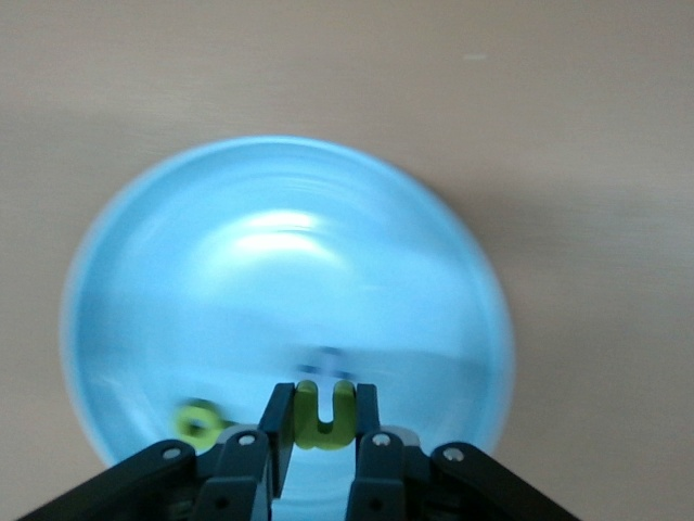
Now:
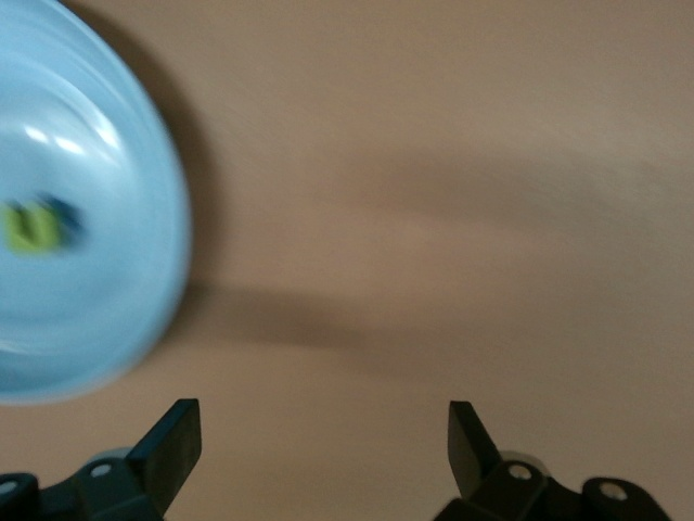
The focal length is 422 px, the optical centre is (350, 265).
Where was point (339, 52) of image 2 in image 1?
[657, 227]
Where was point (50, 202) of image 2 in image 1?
[332, 354]
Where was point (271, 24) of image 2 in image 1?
[590, 198]
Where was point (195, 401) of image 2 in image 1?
on the gripper
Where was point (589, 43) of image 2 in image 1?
out of view
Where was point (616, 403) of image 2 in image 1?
out of view
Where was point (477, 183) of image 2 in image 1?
out of view
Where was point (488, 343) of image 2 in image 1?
out of view
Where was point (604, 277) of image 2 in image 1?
out of view
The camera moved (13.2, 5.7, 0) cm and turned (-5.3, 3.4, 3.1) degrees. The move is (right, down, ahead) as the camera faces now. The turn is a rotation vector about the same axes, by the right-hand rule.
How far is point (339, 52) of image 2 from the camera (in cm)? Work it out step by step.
In image 1: (657, 227)
Lens distortion: small
With the camera's turn undone = (657, 227) rotated by (5.3, -3.4, -3.1) degrees = (621, 174)
Disparity in x = 621 - 339 = 282 px
Pixels from centre = 621 - 350 = 271 px
Depth = (focal length * move right - pixels from centre * move ahead) / disparity = (422 * 13.2 - 271 * 0) / 282 = (5570.4 - 0) / 282 = 5570.4 / 282 = 19.8 cm
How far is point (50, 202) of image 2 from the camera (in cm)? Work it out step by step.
In image 1: (332, 354)
Lens distortion: small
With the camera's turn undone = (332, 354) rotated by (5.3, -3.4, -3.1) degrees = (311, 316)
Disparity in x = 311 - 50 = 261 px
Pixels from centre = 311 - 350 = -39 px
Depth = (focal length * move right - pixels from centre * move ahead) / disparity = (422 * 13.2 - (-39) * 0) / 261 = (5570.4 - 0) / 261 = 5570.4 / 261 = 21.3 cm
